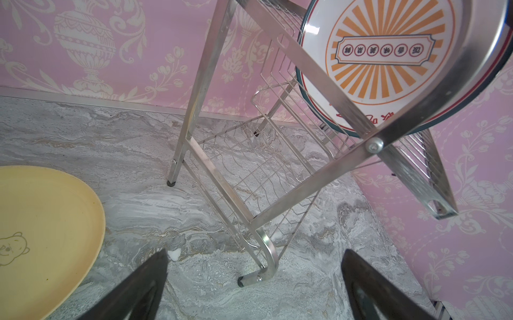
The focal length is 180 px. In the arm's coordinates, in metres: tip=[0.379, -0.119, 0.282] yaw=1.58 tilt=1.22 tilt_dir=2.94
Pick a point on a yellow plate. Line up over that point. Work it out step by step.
Yellow plate: pixel (47, 222)
Where the gripper would land: (166, 300)
Error right in the picture ≈ -0.182 m
Error up in the picture ≈ 0.079 m
Picture right, in the arm's axes = (cos(yaw), sin(yaw)) = (cos(1.58), sin(1.58)) = (-0.009, 1.000)
Picture up, in the arm's axes = (-sin(yaw), cos(yaw)) = (-1.000, -0.009)
Move = error right × picture right + error up × picture up = -0.182 × (-0.009, 1.000) + 0.079 × (-1.000, -0.009) = (-0.077, -0.183) m
New position = tip + move = (0.379, -0.119) + (-0.077, -0.183) = (0.302, -0.302) m
Distance to move = √((-0.077)² + (-0.183)²) = 0.199 m
Lined up before moving (within 0.02 m)? 0.199 ≥ 0.02, so no
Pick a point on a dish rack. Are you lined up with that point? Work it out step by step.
Dish rack: pixel (196, 110)
Where the gripper would land: (166, 300)
Error right in the picture ≈ -0.045 m (measured parallel to the ground, though from here the point appears right of the landing spot)
Error up in the picture ≈ 0.173 m
Picture right, in the arm's axes = (cos(yaw), sin(yaw)) = (cos(1.58), sin(1.58)) = (-0.009, 1.000)
Picture up, in the arm's axes = (-sin(yaw), cos(yaw)) = (-1.000, -0.009)
Move = error right × picture right + error up × picture up = -0.045 × (-0.009, 1.000) + 0.173 × (-1.000, -0.009) = (-0.173, -0.047) m
New position = tip + move = (0.379, -0.119) + (-0.173, -0.047) = (0.206, -0.166) m
Distance to move = √((-0.173)² + (-0.047)²) = 0.179 m
Lined up (within 0.02 m)? 0.179 ≥ 0.02, so no
